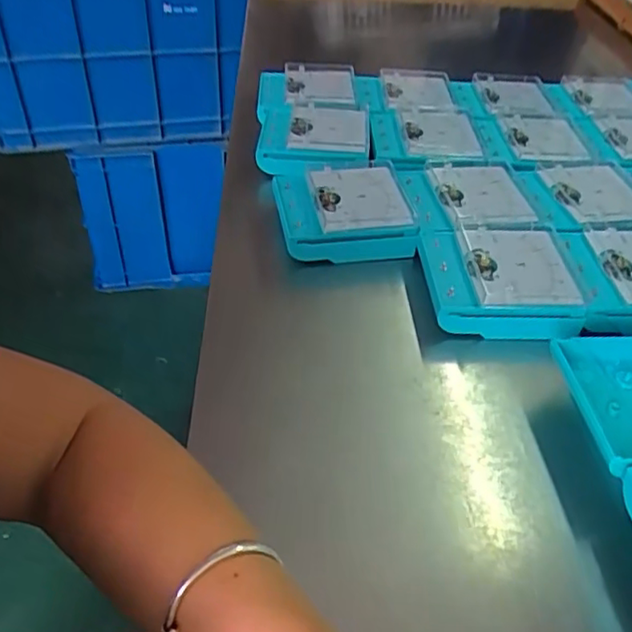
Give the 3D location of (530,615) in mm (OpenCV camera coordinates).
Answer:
(116, 162, 332)

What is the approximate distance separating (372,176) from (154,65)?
2.926ft

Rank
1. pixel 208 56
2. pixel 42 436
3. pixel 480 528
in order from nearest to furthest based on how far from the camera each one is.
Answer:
pixel 42 436
pixel 480 528
pixel 208 56

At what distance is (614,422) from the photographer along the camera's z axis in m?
0.392

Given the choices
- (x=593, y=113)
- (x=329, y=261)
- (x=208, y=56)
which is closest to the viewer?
(x=329, y=261)

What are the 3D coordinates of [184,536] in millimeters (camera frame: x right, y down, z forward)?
(-64, 106, 295)

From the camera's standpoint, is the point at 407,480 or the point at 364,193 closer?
the point at 407,480

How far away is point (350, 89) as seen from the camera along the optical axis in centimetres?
73.9

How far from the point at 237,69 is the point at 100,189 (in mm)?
459

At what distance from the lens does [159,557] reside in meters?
0.293

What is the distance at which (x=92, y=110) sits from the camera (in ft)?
4.322

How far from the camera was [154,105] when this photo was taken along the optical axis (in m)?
1.355

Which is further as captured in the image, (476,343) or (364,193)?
(364,193)

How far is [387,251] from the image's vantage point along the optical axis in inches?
21.06

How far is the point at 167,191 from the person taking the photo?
150.8cm

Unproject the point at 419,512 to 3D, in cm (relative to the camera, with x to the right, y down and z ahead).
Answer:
(6.2, 11.8, 36.9)

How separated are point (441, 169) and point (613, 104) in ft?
0.919

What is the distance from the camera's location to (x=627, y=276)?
19.25 inches

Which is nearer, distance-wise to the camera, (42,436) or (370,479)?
(42,436)

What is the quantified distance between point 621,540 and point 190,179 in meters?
1.299

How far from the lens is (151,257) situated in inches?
62.38

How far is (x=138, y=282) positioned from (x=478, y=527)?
4.554 ft

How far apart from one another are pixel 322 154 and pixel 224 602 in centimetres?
44.9
